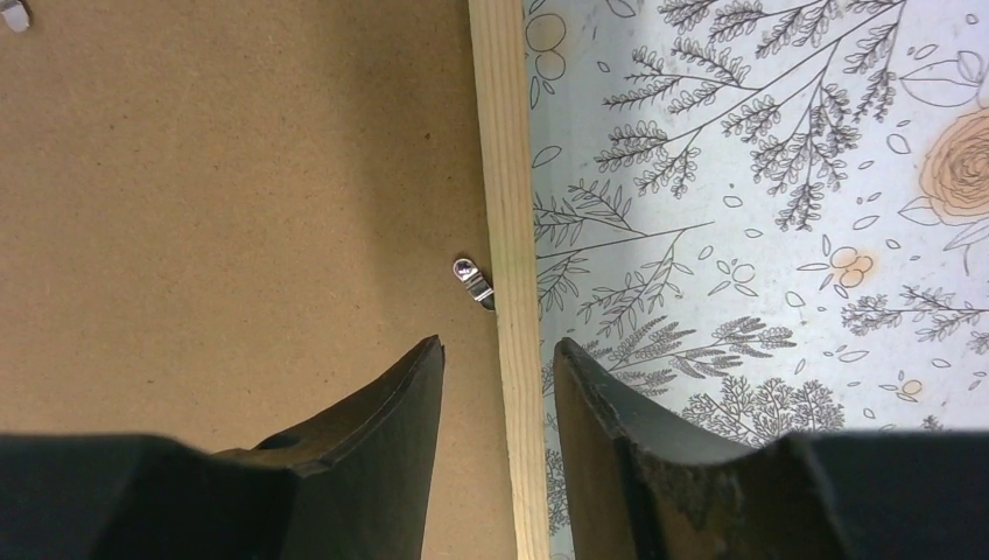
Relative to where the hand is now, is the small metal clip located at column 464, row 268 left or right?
left
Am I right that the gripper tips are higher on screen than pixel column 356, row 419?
yep
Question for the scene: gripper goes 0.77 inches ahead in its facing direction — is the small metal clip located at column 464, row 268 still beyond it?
yep
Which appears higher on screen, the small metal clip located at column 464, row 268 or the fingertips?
the small metal clip located at column 464, row 268
